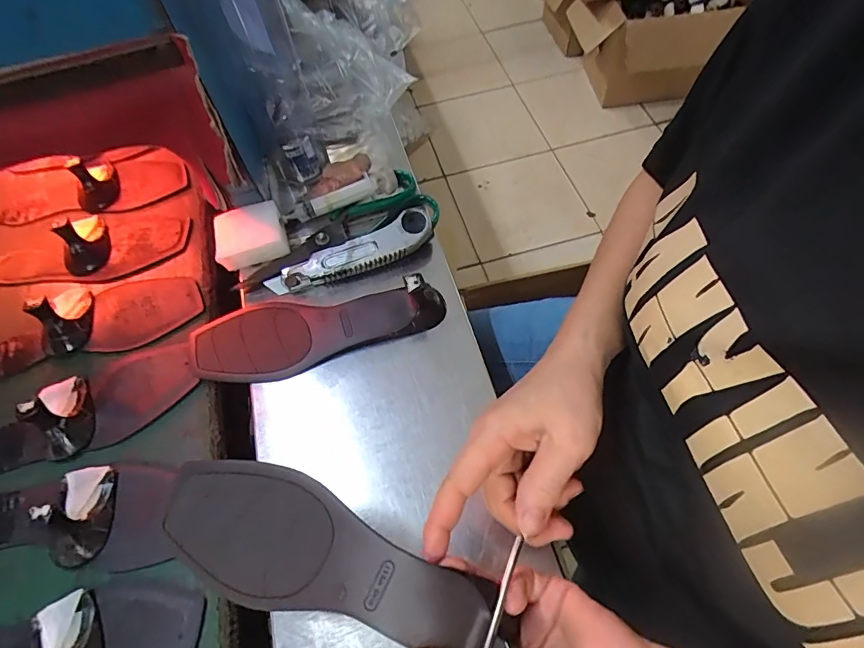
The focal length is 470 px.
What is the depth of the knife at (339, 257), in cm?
43.9
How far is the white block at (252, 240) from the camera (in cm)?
45.9
